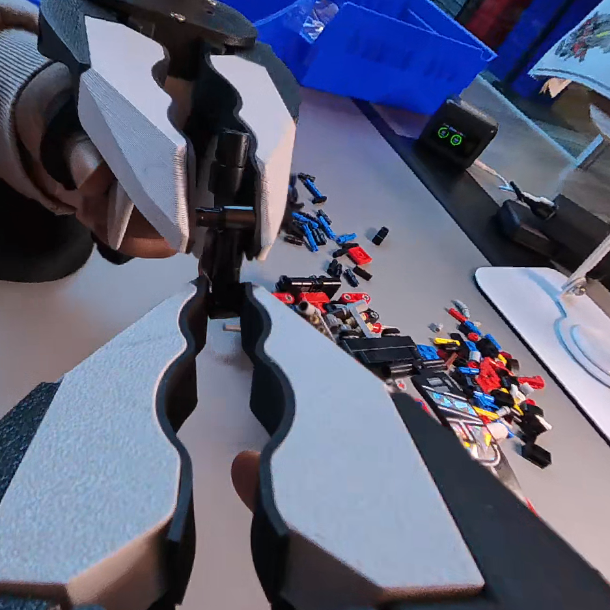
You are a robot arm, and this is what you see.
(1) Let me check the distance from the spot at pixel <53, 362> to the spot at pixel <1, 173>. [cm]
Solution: 9.7
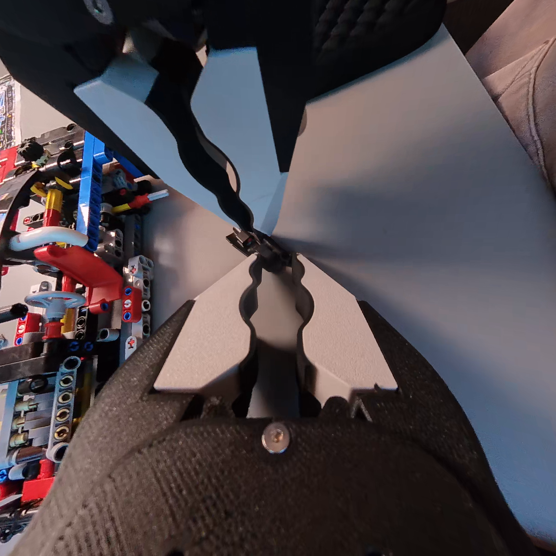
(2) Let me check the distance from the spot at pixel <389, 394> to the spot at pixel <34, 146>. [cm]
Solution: 23.4
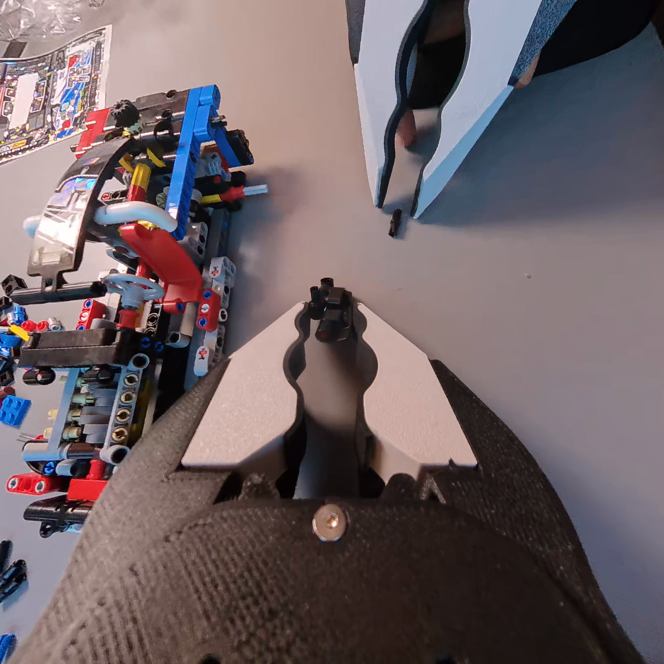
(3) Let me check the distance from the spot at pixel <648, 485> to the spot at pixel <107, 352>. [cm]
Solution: 22.6
